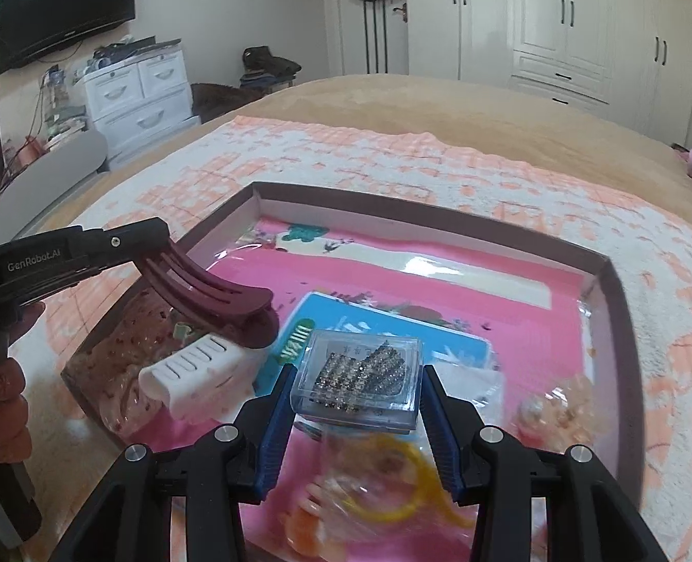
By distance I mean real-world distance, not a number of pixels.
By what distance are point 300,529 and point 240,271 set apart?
0.609 ft

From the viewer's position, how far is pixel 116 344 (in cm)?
14.9

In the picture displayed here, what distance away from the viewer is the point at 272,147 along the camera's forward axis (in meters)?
0.445

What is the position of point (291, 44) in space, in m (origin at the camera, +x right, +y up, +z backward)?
(-0.493, 2.057, -2.156)

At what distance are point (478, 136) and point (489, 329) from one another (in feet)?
1.397

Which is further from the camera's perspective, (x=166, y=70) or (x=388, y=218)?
(x=166, y=70)

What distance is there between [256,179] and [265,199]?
10.2 cm

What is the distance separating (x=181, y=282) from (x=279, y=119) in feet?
1.823

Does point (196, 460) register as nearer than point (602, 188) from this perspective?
Yes

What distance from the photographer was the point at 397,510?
0.306 ft

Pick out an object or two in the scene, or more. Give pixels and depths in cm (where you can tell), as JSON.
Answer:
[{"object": "glossy maroon hair clip", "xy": [228, 300], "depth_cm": 15.9}, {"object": "tray", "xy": [614, 287], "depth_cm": 15.3}, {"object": "clear rhinestone box", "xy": [361, 377]}]

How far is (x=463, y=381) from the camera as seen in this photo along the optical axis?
0.141 meters

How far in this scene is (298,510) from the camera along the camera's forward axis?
104 millimetres

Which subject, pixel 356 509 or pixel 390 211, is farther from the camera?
pixel 390 211

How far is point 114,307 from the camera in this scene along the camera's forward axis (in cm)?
16.7

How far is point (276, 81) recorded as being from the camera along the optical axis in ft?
5.976

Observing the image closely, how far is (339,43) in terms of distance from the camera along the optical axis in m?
2.517

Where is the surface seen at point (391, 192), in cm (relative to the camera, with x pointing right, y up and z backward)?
(4.6, 8.9, -30.9)
